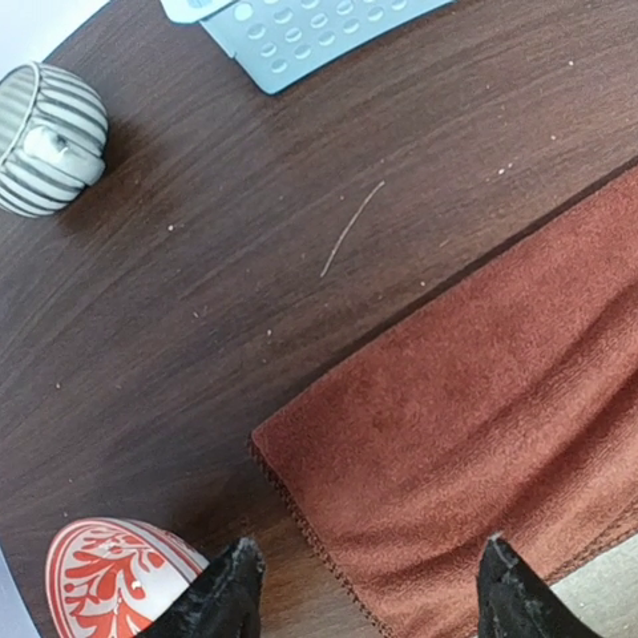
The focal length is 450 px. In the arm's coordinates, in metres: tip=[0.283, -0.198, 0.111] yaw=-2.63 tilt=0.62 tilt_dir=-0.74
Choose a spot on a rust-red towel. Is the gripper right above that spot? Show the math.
Rust-red towel: at (553, 402)
Spot straight below the gripper: (417, 486)
Error right in the image ≈ 0.061 m
Error up in the image ≈ 0.037 m
Image right, in the arm's axes = (cos(yaw), sin(yaw)) = (cos(-2.63), sin(-2.63)) = (-0.872, -0.490)
Image up, in the arm's axes = (-sin(yaw), cos(yaw)) = (0.490, -0.872)
Move = error right × image right + error up × image up = 0.061 × (-0.872, -0.490) + 0.037 × (0.490, -0.872) = (-0.035, -0.062) m
Target = tip + move = (0.283, -0.198) + (-0.035, -0.062) = (0.248, -0.260) m
Distance to move = √((-0.035)² + (-0.062)²) = 0.071 m
Lined up (within 0.02 m)? 0.071 ≥ 0.02, so no
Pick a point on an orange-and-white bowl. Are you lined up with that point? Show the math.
Orange-and-white bowl: at (116, 572)
Spot straight below the gripper: (417, 486)
Error right in the image ≈ -0.158 m
Error up in the image ≈ -0.060 m
Image right, in the arm's axes = (cos(yaw), sin(yaw)) = (cos(-2.63), sin(-2.63)) = (-0.872, -0.490)
Image up, in the arm's axes = (-sin(yaw), cos(yaw)) = (0.490, -0.872)
Move = error right × image right + error up × image up = -0.158 × (-0.872, -0.490) + (-0.060) × (0.490, -0.872) = (0.108, 0.130) m
Target = tip + move = (0.283, -0.198) + (0.108, 0.130) = (0.391, -0.068) m
Distance to move = √(0.108² + 0.130²) = 0.169 m
Lined up (within 0.02 m)? 0.169 ≥ 0.02, so no
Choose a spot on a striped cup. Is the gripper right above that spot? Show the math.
Striped cup: at (36, 140)
Spot straight below the gripper: (417, 486)
Error right in the image ≈ -0.192 m
Error up in the image ≈ 0.172 m
Image right, in the arm's axes = (cos(yaw), sin(yaw)) = (cos(-2.63), sin(-2.63)) = (-0.872, -0.490)
Image up, in the arm's axes = (-sin(yaw), cos(yaw)) = (0.490, -0.872)
Move = error right × image right + error up × image up = -0.192 × (-0.872, -0.490) + 0.172 × (0.490, -0.872) = (0.252, -0.056) m
Target = tip + move = (0.283, -0.198) + (0.252, -0.056) = (0.535, -0.254) m
Distance to move = √(0.252² + (-0.056)²) = 0.258 m
Lined up (within 0.02 m)? 0.258 ≥ 0.02, so no
